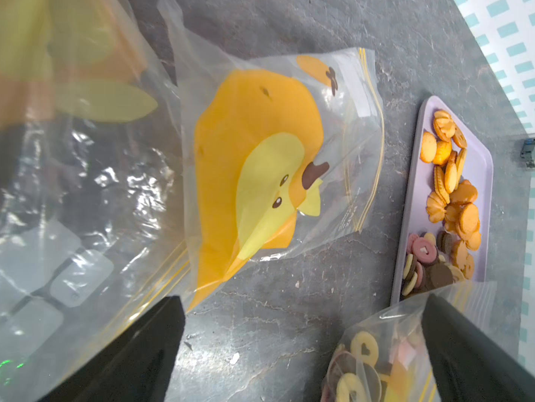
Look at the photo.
### how much sideways and how much vertical for the gripper to target the ziploc bag @ column 283, row 127
I need it in cm. Number only. Use signs: + is left and down.
(0.8, -5.0)

### what depth is the ziploc bag @ column 283, row 127 at
I need it in cm. Number only.
11.9

